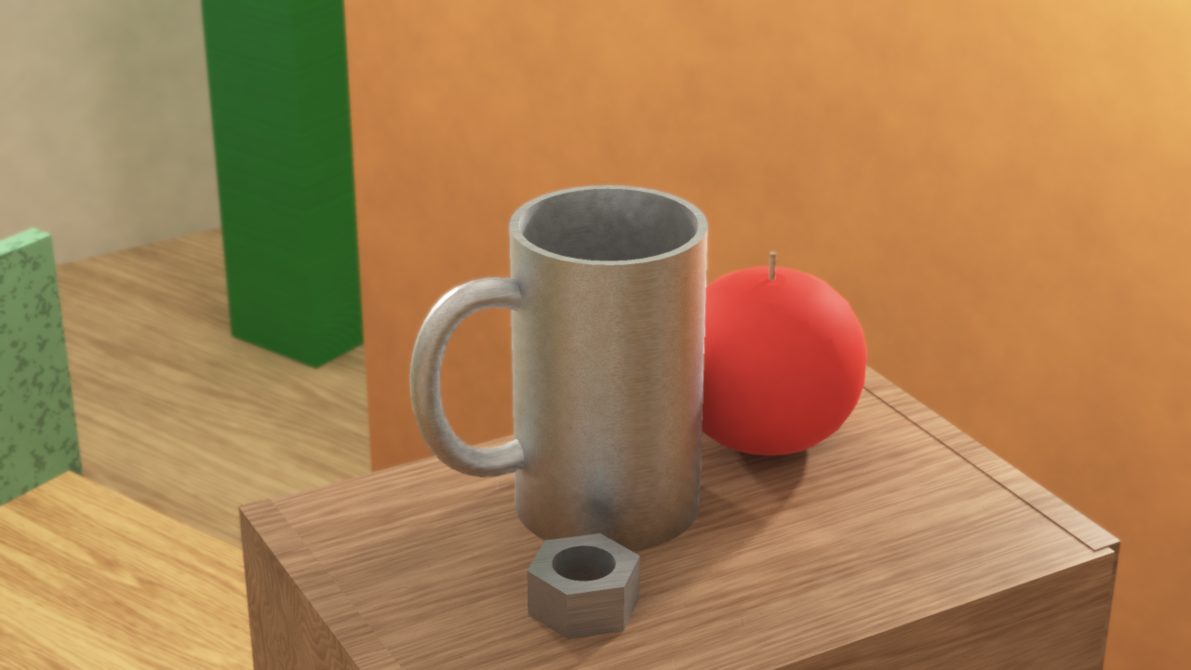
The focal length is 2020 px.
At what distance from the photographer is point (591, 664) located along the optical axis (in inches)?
24.57

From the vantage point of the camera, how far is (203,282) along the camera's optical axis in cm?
343.0

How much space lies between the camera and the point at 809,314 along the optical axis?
706 millimetres

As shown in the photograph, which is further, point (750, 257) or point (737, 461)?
point (750, 257)

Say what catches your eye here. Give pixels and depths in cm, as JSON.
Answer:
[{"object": "mug", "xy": [590, 365], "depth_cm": 64.8}]

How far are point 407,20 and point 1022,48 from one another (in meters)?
0.54

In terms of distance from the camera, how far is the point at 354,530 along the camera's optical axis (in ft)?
2.27

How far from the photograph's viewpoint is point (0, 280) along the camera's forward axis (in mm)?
1407

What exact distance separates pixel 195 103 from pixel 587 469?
296.8 cm

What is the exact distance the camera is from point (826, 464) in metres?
0.73

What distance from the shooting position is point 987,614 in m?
0.66

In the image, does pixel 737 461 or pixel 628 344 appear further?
pixel 737 461

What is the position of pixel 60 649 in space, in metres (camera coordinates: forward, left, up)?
(1.308, 0.348, -0.204)

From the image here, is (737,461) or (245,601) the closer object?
(737,461)

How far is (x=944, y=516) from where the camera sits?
0.70 m

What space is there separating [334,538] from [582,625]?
0.10 m

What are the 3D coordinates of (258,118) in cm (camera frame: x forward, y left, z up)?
(300.8, 50.3, 32.3)

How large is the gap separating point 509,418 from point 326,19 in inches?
54.46
